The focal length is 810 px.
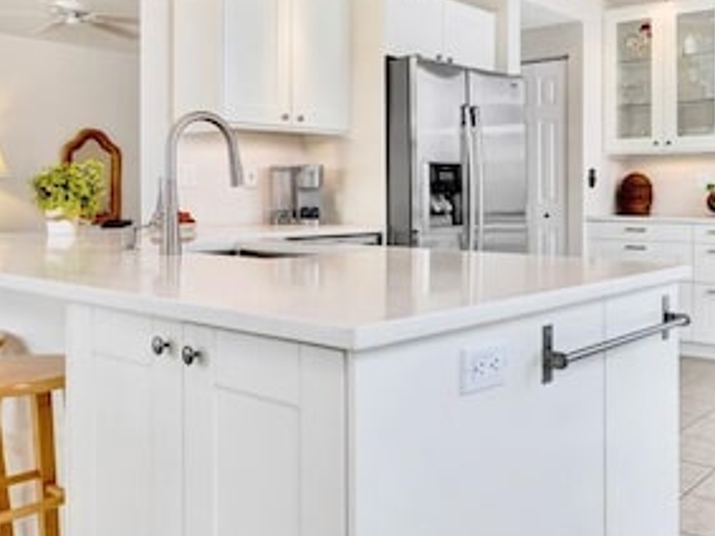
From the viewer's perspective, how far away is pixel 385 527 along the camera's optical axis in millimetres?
1238

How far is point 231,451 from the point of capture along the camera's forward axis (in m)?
1.40

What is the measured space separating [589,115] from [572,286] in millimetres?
4414

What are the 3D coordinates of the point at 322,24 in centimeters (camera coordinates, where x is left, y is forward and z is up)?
(19, 444, 135)

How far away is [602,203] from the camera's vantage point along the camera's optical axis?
5.72m

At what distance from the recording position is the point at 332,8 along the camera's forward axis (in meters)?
4.48

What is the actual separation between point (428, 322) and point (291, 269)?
80 cm

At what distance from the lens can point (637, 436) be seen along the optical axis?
175 cm

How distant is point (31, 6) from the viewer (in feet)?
25.4

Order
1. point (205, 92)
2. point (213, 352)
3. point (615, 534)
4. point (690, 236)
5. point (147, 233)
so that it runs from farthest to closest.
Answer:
1. point (690, 236)
2. point (205, 92)
3. point (147, 233)
4. point (615, 534)
5. point (213, 352)

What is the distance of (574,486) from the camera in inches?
62.1

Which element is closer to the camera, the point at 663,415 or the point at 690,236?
the point at 663,415

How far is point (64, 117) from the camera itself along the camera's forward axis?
309 inches

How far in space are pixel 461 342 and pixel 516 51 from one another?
4.14 m

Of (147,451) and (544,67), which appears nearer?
(147,451)

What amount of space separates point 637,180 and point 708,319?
1245 mm

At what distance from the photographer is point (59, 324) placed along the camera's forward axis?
2402 millimetres

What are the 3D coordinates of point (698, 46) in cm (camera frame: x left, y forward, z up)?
(-230, 509, 149)

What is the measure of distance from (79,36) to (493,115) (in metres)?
4.99

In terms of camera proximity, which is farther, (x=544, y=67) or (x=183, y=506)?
(x=544, y=67)

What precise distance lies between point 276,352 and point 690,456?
2.62m

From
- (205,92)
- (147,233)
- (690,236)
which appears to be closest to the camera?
(147,233)

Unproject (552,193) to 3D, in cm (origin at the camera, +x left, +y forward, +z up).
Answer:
(-141, 569, 54)
